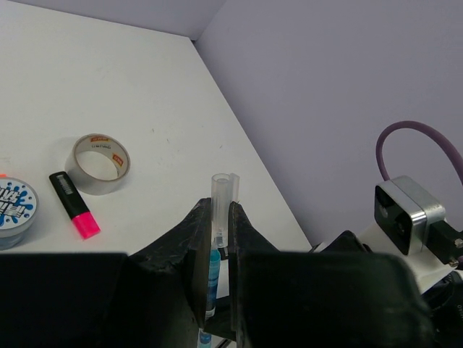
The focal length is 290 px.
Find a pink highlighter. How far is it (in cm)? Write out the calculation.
Pixel: (76, 208)
Opposite edges: (55, 173), (92, 235)
Apparent size = sqrt((92 - 55)^2 + (235 - 173)^2) = 72 px
Real size ≈ 10.5 cm
Distance from the camera = focal length * real size / apparent size = 290 * 10.5 / 72 = 42.3 cm
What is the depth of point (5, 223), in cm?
29.1
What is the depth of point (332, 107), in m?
0.682
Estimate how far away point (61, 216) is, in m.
0.393
